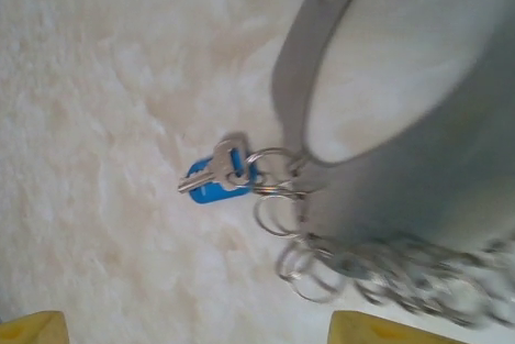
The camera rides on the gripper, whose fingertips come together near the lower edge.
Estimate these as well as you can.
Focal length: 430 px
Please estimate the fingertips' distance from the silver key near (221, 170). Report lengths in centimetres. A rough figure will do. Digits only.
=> 13
